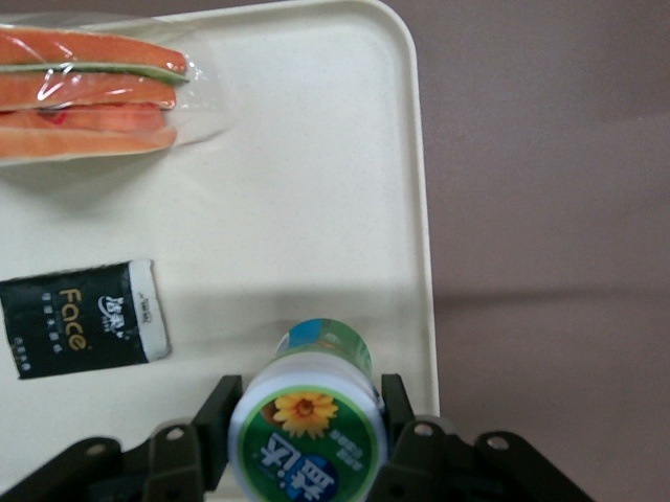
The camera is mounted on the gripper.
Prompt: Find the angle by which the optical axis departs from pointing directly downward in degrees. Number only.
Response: 6

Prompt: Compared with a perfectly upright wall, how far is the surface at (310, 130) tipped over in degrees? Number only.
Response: 89

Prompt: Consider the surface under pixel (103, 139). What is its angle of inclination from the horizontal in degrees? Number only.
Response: 71

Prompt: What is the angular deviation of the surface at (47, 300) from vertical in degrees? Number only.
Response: 85

